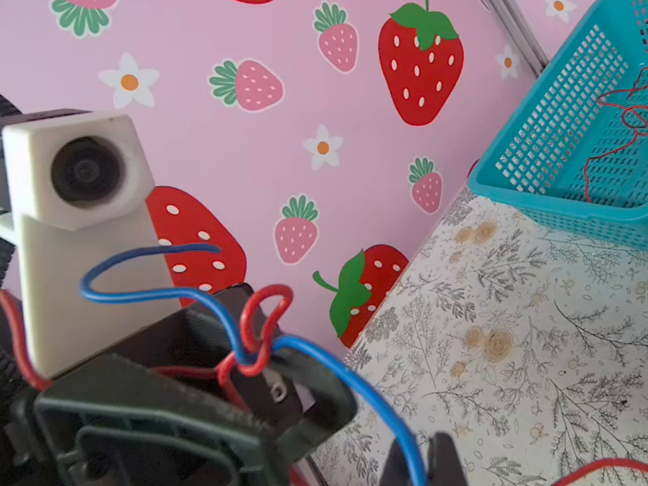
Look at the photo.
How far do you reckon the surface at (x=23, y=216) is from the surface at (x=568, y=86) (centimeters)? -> I get 61cm.
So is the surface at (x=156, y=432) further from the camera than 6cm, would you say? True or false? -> true
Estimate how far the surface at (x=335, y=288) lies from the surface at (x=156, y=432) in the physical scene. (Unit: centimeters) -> Roughly 64cm in a straight line.
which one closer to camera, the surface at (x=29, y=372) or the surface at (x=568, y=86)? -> The surface at (x=29, y=372) is closer to the camera.
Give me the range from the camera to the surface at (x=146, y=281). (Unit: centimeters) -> About 19cm from the camera.
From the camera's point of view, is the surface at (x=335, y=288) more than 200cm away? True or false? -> false
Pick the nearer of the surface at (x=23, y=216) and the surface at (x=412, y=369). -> That would be the surface at (x=23, y=216).
